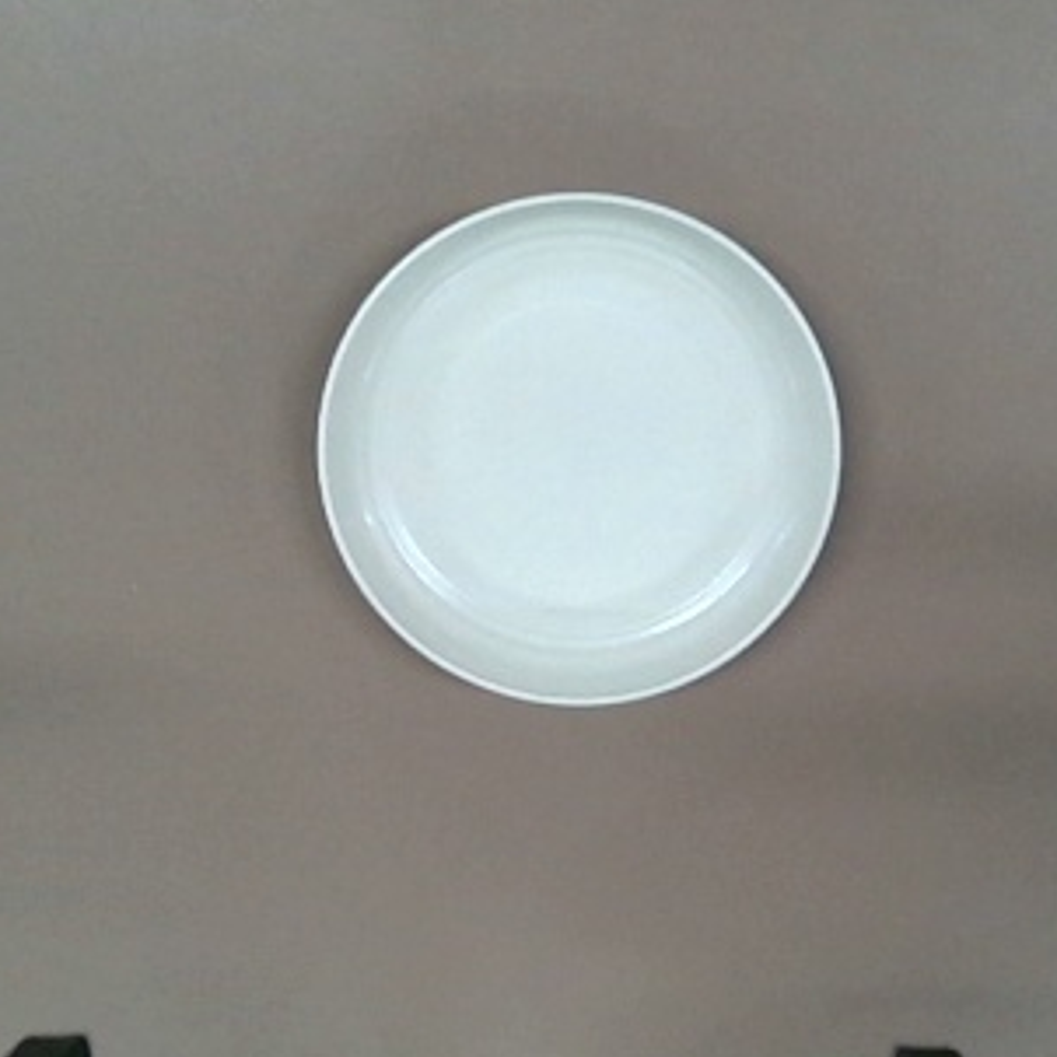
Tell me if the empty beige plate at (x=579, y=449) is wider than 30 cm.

no

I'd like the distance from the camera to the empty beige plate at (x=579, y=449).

about 53.6 cm

